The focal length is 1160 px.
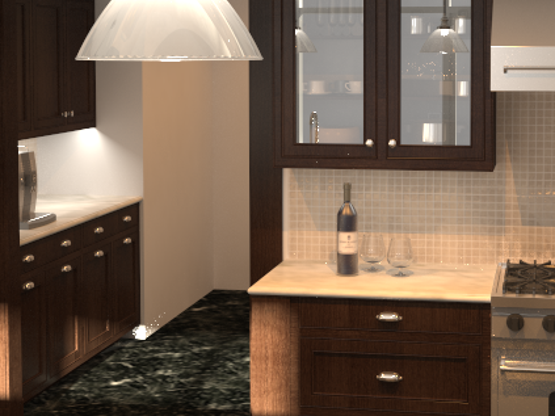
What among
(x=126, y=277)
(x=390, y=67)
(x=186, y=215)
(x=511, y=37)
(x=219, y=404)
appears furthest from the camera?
(x=186, y=215)

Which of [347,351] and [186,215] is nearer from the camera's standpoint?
[347,351]

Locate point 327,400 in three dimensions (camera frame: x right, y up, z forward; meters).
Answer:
(0.20, -0.74, 4.55)

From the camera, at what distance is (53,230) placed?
19.9ft

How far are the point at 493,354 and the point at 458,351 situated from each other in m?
0.14

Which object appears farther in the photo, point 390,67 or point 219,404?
point 219,404

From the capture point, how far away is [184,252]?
324 inches

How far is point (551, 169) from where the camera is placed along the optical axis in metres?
4.83

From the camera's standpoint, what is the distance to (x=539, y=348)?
4.29 m

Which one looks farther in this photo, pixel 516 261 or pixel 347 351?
pixel 516 261

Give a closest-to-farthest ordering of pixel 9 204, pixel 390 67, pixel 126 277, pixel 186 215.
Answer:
pixel 390 67 → pixel 9 204 → pixel 126 277 → pixel 186 215

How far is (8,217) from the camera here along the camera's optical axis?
5.44 metres

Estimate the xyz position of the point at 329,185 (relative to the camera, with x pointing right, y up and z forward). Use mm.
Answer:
(230, 99, 5056)

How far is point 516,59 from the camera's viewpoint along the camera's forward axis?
166 inches

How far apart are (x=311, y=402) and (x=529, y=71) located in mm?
1526

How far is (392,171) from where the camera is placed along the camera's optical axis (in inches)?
196

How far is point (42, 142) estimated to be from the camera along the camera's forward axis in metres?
7.47

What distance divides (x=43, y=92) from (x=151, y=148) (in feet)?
3.42

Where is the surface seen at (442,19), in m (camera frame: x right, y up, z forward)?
(0.66, 0.75, 4.56)

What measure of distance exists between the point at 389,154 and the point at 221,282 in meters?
4.45

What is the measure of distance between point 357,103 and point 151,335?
132 inches

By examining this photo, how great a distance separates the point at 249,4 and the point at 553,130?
1.42 metres

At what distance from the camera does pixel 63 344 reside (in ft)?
20.8
